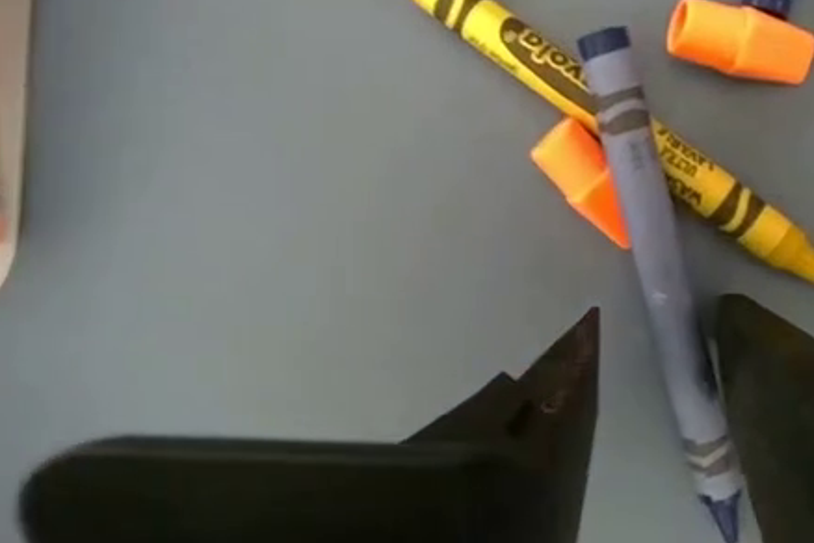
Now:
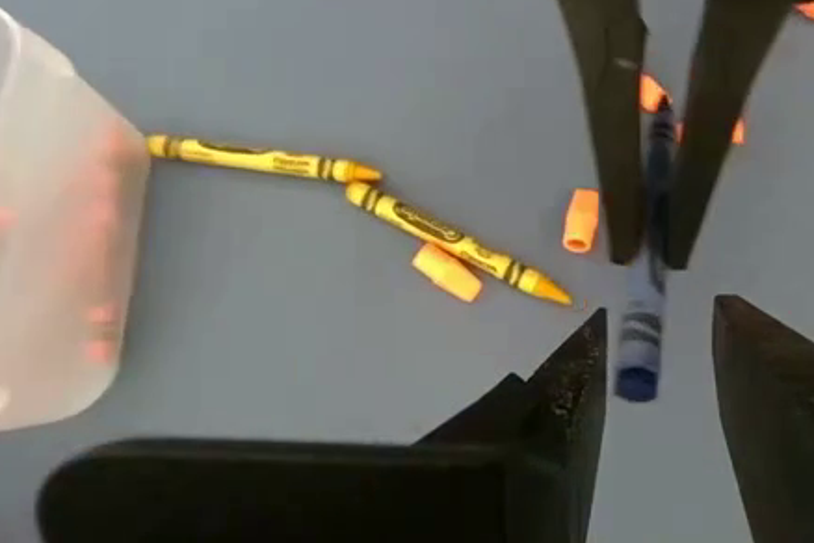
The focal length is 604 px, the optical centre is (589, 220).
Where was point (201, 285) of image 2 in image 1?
[136, 131]
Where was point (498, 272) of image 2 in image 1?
[707, 208]
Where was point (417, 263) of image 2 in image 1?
[540, 154]
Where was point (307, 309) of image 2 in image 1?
[324, 210]
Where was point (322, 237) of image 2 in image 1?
[356, 68]
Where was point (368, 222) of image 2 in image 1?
[451, 49]
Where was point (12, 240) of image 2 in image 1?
out of view
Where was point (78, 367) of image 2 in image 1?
out of view
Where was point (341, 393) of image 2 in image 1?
[378, 375]
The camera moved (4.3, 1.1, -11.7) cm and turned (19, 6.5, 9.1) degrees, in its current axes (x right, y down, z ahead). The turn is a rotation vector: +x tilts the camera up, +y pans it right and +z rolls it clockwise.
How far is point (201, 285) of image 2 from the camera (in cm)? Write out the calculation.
Match in image 1: (136, 131)
Lens distortion: small
With the camera's turn undone = (136, 131) rotated by (-19, -6.5, -9.1) degrees = (10, 423)
Disparity in x = 10 - 201 = -191 px
Pixels from centre = 10 - 589 = -579 px
Depth = (focal length * move right - pixels from centre * move ahead) / disparity = (604 * 4.3 - (-579) * (-11.7)) / (-191) = (2597.2 - 6774.3) / (-191) = -4177.1 / (-191) = 21.9 cm
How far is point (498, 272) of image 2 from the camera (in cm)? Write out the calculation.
Match in image 1: (707, 208)
Lens distortion: small
With the camera's turn undone = (707, 208) rotated by (-19, -6.5, -9.1) degrees = (653, 398)
Disparity in x = 653 - 498 = 155 px
Pixels from centre = 653 - 589 = 64 px
Depth = (focal length * move right - pixels from centre * move ahead) / disparity = (604 * 4.3 - 64 * (-11.7)) / 155 = (2597.2 - (-748.8)) / 155 = 3346 / 155 = 21.6 cm
